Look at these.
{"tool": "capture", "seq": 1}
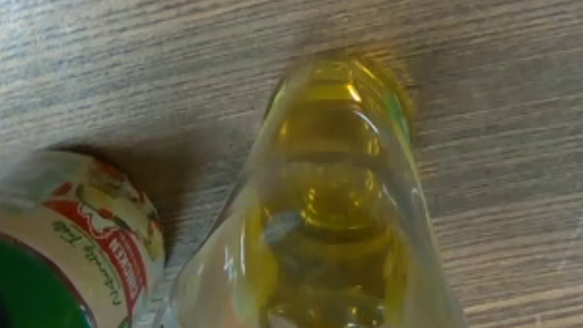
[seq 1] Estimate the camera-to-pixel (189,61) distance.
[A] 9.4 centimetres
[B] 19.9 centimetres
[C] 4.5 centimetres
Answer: B
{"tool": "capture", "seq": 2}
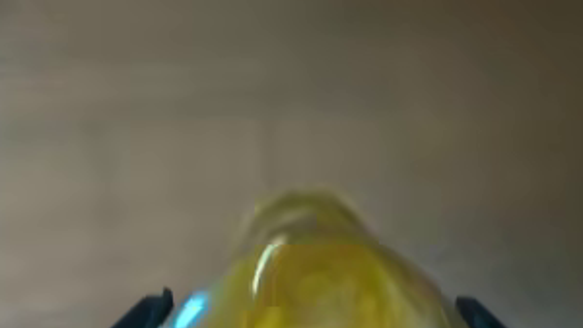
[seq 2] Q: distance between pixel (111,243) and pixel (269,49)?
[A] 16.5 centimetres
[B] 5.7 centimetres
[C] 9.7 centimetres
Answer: A
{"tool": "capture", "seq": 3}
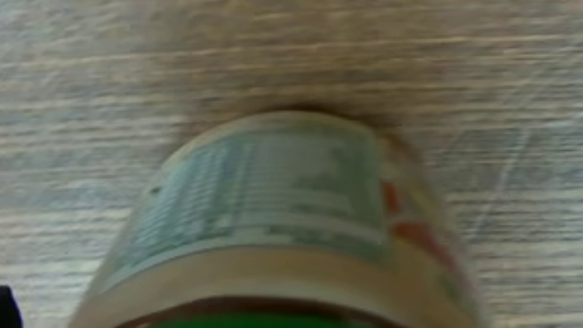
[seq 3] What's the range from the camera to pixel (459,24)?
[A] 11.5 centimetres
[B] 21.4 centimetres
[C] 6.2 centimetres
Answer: A
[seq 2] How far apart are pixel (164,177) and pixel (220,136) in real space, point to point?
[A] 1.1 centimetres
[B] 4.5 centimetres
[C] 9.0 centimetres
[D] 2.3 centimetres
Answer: B
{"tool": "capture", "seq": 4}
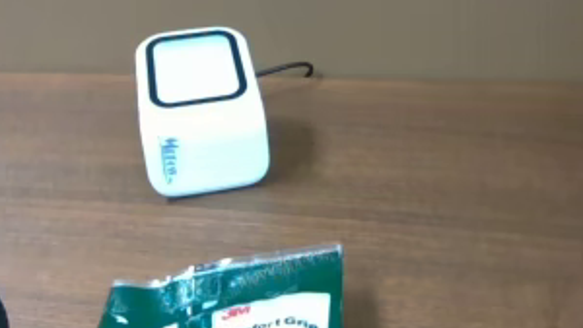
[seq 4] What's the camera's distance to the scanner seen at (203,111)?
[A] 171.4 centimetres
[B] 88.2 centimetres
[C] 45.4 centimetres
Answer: C
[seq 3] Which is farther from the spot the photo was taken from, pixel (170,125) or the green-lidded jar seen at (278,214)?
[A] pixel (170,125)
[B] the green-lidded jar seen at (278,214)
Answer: A
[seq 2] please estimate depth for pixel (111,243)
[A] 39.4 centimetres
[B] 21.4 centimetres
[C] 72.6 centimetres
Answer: A
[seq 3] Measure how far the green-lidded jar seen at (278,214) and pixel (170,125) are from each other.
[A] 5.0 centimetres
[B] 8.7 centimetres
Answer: A
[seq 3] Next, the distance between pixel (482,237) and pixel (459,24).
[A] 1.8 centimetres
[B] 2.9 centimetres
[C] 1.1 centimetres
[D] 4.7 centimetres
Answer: D
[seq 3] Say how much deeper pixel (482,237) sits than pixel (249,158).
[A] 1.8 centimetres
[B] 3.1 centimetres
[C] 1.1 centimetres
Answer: B
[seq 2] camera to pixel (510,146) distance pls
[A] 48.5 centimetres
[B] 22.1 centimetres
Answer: A
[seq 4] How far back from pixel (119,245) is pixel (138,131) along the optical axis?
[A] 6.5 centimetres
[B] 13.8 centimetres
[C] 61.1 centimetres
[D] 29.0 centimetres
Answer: B
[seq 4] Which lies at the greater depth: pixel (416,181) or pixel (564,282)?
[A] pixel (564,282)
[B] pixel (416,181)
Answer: B
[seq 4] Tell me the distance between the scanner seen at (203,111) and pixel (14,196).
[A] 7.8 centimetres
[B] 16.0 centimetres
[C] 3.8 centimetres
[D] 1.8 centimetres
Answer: B
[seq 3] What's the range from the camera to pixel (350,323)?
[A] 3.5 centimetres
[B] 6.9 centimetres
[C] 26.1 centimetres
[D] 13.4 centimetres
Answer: B
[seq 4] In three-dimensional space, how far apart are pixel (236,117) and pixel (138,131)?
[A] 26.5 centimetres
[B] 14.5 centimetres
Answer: B
